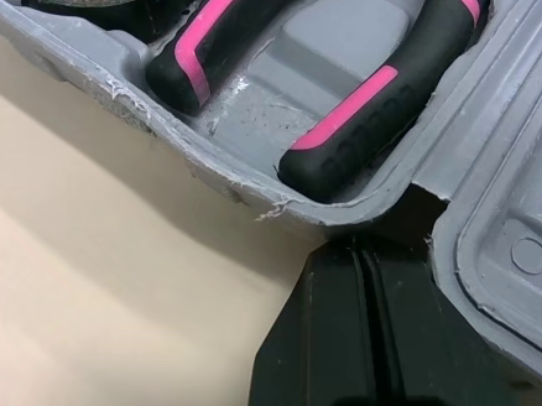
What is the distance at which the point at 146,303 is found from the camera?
10.6 cm

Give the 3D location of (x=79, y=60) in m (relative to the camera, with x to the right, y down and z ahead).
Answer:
(-0.037, -0.028, 0.098)

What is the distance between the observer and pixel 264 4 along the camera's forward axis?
0.110 metres

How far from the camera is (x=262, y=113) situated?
109 mm

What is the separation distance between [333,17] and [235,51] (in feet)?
0.084

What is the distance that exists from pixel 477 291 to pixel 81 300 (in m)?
0.082

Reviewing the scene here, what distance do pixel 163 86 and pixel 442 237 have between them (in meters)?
0.063

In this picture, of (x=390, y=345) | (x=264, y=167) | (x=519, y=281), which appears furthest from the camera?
(x=264, y=167)

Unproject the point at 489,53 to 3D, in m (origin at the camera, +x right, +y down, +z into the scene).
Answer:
(0.044, -0.030, 0.094)

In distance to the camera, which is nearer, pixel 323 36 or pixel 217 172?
pixel 217 172

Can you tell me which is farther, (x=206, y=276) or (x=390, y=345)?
(x=206, y=276)

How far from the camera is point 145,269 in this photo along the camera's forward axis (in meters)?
0.110

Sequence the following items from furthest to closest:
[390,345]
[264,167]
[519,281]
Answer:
[264,167] > [519,281] > [390,345]

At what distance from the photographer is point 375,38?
0.113 meters

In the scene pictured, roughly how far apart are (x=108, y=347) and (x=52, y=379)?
0.040ft

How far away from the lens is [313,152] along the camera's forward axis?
9.0 cm

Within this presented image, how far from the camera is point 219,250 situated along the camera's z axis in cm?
10.9

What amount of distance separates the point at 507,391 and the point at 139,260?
80 mm

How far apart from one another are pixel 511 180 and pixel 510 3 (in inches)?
1.80

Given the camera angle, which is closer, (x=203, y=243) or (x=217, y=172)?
(x=217, y=172)

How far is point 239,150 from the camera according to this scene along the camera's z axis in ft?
0.343

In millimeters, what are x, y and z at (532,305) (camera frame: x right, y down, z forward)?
(44, 17, 77)

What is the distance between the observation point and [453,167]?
0.270ft
